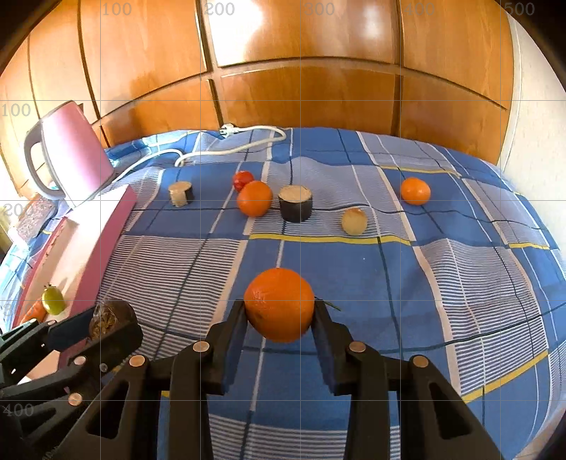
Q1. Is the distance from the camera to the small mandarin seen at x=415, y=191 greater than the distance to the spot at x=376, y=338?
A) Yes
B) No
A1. A

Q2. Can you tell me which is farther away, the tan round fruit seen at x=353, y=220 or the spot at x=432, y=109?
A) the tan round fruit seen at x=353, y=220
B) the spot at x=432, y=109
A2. B

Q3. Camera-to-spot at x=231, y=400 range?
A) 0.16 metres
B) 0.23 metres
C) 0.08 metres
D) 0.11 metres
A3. D

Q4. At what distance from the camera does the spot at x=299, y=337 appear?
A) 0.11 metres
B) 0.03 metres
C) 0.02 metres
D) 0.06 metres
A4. A

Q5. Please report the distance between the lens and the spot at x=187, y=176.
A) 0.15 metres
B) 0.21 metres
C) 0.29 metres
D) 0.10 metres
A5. C

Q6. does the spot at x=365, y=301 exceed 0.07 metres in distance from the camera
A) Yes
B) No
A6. A

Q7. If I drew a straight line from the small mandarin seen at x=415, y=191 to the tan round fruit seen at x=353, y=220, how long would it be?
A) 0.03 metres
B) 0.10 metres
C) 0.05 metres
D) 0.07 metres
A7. B

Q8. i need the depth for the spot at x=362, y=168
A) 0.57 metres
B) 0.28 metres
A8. B

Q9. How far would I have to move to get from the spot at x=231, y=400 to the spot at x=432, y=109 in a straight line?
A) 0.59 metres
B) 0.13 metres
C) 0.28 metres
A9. A

